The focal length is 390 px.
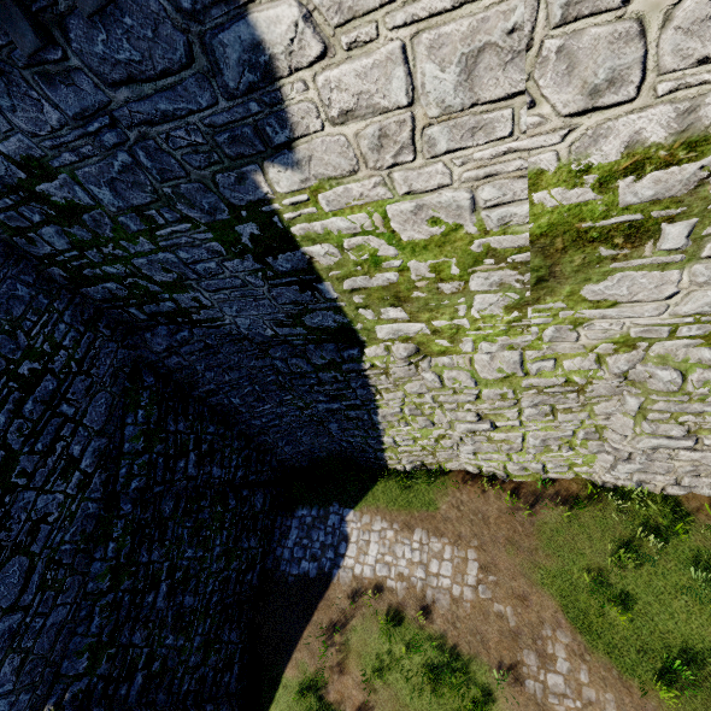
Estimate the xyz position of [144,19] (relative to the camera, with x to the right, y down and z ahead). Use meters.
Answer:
(-2.02, -3.21, 3.57)

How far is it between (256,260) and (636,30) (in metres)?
5.25

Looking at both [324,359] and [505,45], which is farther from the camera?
[324,359]

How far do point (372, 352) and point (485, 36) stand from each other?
5714 millimetres

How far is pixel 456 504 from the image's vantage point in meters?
11.2

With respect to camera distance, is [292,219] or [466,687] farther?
[466,687]

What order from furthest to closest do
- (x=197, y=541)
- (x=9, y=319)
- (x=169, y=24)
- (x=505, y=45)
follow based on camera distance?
1. (x=197, y=541)
2. (x=9, y=319)
3. (x=169, y=24)
4. (x=505, y=45)

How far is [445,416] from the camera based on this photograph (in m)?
9.68

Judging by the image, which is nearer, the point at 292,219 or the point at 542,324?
the point at 292,219

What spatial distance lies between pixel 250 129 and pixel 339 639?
12097 mm

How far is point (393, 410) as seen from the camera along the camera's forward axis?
988 centimetres

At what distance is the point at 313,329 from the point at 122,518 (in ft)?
21.2

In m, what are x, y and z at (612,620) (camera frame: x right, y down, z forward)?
(5.79, 5.96, 8.98)

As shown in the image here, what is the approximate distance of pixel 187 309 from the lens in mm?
8262

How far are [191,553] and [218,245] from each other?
849cm

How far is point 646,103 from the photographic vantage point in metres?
3.58

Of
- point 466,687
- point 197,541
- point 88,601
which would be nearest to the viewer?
point 88,601

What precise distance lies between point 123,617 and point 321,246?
9.64 m

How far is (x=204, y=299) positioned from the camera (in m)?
7.81

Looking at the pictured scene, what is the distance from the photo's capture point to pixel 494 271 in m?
5.77

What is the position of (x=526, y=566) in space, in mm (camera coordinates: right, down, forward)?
(4269, 5303, 9914)

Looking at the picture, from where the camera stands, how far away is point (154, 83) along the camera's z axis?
13.4 ft

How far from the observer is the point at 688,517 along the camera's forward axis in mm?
9279
